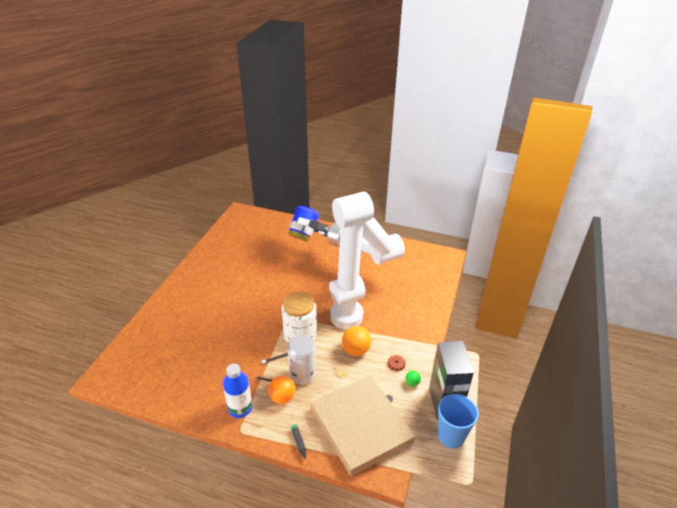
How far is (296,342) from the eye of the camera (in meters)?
1.298

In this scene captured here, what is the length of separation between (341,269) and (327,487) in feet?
3.577

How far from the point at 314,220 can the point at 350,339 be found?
380 mm

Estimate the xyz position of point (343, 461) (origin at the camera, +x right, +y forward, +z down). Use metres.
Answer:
(0.010, 1.183, 0.459)

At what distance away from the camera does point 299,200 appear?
106.02 inches

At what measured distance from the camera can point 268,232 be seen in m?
1.837

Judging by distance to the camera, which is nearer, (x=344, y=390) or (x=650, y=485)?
(x=344, y=390)

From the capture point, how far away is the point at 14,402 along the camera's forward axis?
2.332 m

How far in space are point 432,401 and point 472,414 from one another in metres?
0.131

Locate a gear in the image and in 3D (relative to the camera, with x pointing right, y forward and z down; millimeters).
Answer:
(396, 362), at (152, 1404, 285)

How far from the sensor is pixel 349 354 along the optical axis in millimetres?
1404

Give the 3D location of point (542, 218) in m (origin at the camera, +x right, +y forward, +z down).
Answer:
(0.831, 2.189, -0.143)

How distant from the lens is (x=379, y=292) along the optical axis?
1.614 meters

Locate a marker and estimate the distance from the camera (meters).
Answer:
(299, 440), 1.212 meters

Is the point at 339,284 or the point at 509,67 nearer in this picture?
the point at 339,284

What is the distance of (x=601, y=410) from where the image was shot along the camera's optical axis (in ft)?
3.481

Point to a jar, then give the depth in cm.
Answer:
[299, 228], 161.4 cm

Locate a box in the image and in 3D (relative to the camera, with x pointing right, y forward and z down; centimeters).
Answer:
(450, 372), at (24.5, 116.9, 25.8)

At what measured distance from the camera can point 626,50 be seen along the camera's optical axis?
1.956m

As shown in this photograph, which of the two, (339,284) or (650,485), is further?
(650,485)

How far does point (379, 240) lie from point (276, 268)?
0.431 metres
